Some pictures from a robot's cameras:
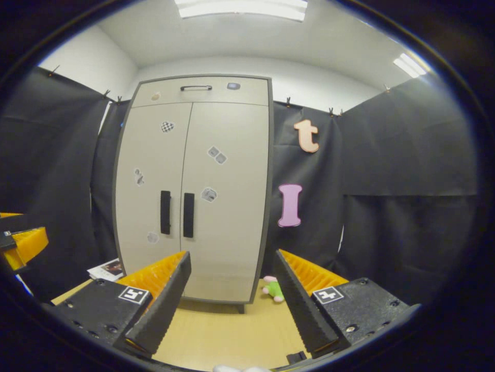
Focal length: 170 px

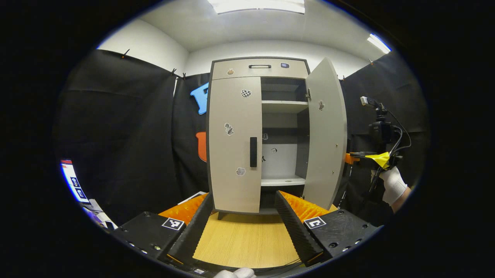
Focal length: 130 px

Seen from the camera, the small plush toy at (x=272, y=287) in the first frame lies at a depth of 701 millimeters.
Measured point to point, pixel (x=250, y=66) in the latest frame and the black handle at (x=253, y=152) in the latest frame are 488 millimeters apart.
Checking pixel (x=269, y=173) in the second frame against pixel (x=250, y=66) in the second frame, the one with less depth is pixel (x=250, y=66) in the second frame.
